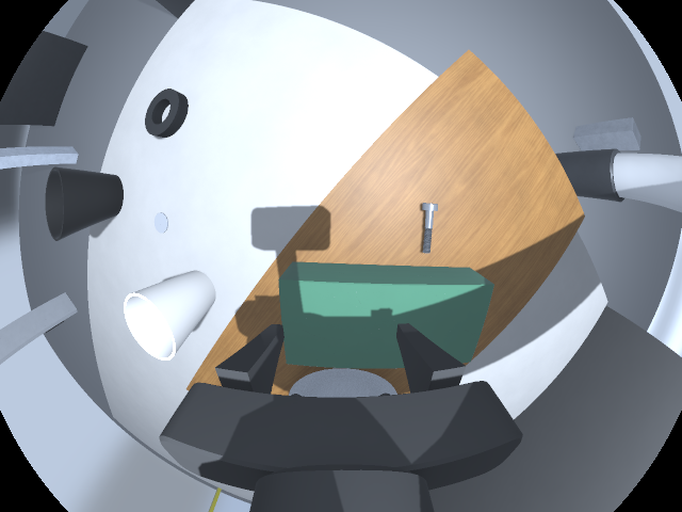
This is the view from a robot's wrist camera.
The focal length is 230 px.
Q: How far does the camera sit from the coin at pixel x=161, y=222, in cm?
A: About 22.5 centimetres
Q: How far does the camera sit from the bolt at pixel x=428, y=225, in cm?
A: About 20.8 centimetres
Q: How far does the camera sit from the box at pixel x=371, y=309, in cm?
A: About 18.7 centimetres
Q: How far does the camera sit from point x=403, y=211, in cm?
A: About 21.7 centimetres
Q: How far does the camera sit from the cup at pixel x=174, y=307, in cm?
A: About 16.6 centimetres
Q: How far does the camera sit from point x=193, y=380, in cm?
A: About 29.4 centimetres
